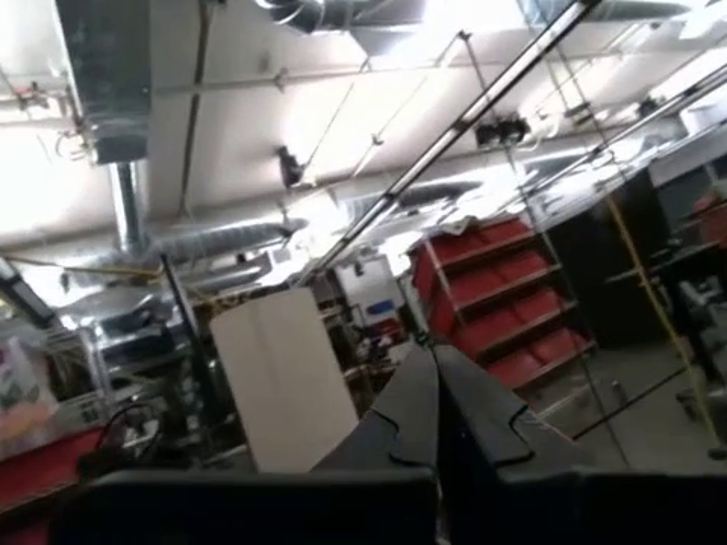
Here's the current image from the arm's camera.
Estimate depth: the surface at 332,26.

2482 millimeters.

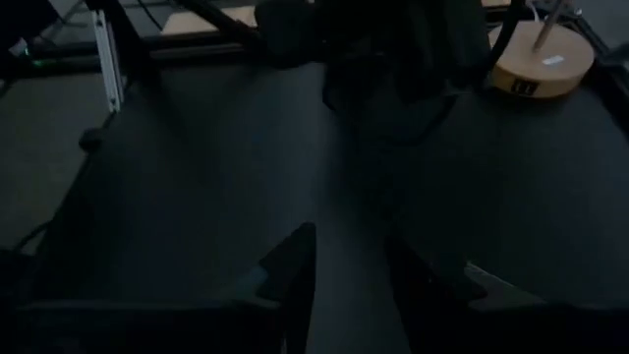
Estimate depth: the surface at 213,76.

541 millimeters.

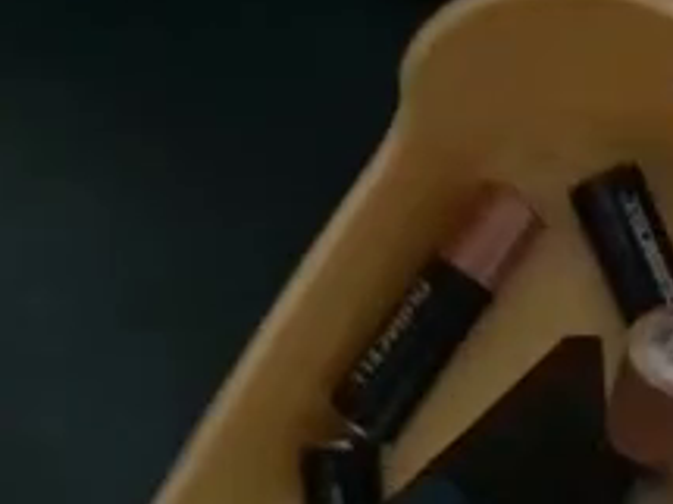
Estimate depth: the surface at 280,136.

201 millimeters.

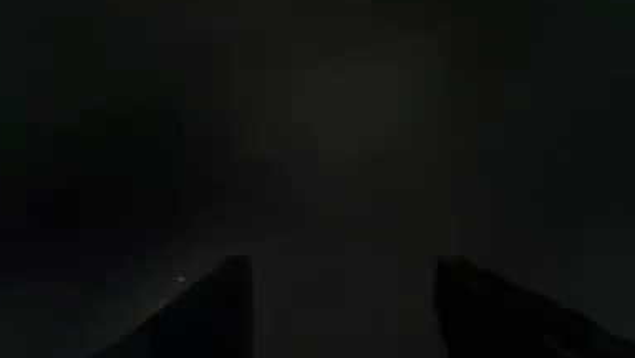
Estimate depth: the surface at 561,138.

217 millimeters.

